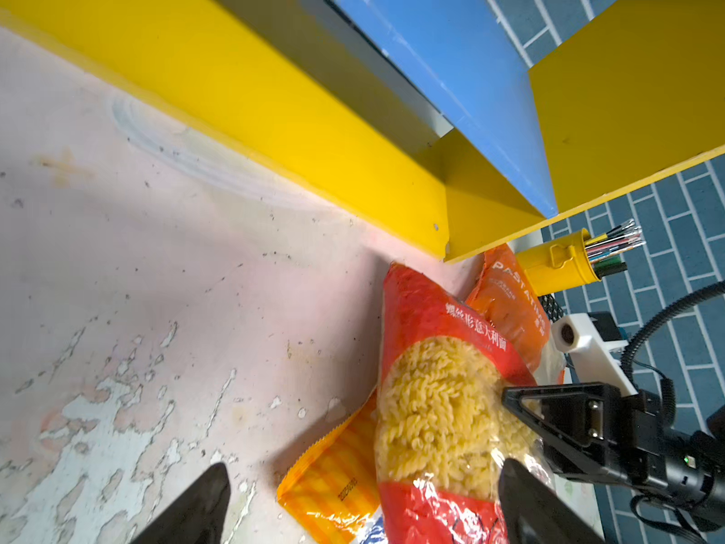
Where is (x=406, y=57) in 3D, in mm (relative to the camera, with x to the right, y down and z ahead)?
(26, -119, 193)

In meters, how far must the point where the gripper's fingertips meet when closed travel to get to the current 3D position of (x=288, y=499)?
0.14

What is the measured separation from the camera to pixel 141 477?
15.9 centimetres

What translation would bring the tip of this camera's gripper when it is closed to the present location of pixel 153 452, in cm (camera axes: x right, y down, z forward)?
(-11.8, 3.8, 7.6)

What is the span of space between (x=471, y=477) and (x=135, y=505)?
0.20 meters

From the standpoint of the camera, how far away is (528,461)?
228mm

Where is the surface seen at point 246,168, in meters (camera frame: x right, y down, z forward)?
(-0.097, -0.078, 0.260)

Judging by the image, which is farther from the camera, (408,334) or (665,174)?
(665,174)

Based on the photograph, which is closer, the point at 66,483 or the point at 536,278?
the point at 66,483

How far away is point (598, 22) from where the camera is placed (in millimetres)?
354

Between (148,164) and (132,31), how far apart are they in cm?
8.7

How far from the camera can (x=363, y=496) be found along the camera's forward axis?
199 millimetres

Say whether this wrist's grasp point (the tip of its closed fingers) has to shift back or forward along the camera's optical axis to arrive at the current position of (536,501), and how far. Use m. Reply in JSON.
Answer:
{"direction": "back", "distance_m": 0.021}

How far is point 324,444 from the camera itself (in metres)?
0.21

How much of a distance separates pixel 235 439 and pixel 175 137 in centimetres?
20.4

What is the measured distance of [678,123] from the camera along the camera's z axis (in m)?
0.27

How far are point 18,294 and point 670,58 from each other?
19.98 inches

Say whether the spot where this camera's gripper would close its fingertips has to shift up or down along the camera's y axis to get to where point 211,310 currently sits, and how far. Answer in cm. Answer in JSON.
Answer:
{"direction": "up", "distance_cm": 3.3}

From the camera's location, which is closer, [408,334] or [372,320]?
[408,334]

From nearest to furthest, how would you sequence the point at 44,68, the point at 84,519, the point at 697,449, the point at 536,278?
the point at 84,519, the point at 44,68, the point at 697,449, the point at 536,278

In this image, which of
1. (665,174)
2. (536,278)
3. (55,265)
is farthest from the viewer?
(536,278)

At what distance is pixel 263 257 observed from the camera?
24.6cm

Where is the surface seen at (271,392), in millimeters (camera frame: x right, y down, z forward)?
(-67, 83, 218)

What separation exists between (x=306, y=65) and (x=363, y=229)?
0.546 ft

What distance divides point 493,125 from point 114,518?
0.35 metres

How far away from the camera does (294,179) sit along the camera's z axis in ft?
0.94

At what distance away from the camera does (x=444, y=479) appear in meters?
0.18
